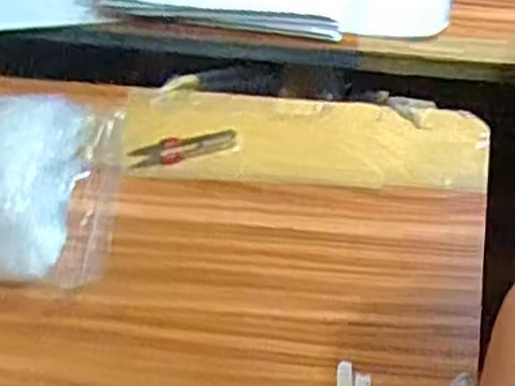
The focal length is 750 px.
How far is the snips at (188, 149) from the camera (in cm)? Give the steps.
Opposite edges: (126, 156), (237, 140)
Physical size ≈ 10.9 cm
Size in pixels = sqrt((237 - 126)^2 + (156 - 140)^2) = 112 px
Depth = focal length * physical size / size in pixels = 750 * 10.9 / 112 = 73.0 cm
